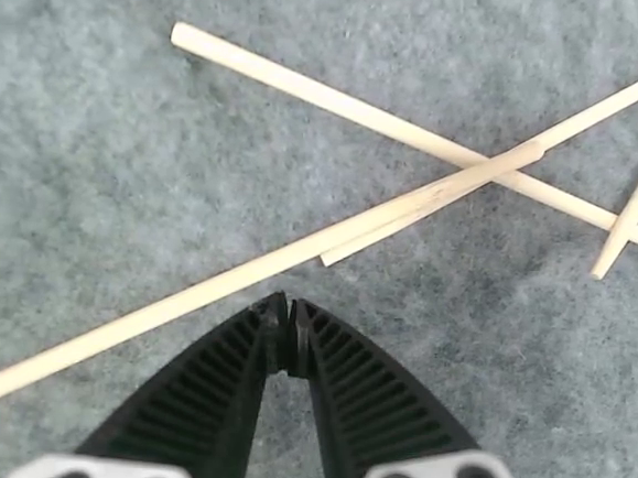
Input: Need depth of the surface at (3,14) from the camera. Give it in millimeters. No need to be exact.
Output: 121 millimetres
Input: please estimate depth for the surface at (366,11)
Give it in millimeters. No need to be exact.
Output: 144 millimetres
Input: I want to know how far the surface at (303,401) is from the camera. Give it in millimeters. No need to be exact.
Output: 144 millimetres
